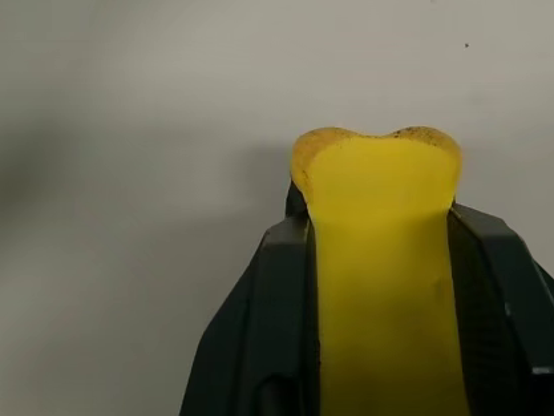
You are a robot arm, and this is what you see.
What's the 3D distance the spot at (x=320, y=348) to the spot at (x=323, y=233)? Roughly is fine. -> 2 centimetres.
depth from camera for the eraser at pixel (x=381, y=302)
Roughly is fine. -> 9 centimetres.
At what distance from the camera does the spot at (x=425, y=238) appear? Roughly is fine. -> 9 centimetres.
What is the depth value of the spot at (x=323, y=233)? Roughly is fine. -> 9 centimetres.
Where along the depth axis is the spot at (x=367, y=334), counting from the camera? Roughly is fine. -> 9 centimetres.
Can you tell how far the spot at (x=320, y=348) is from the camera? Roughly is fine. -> 8 centimetres.
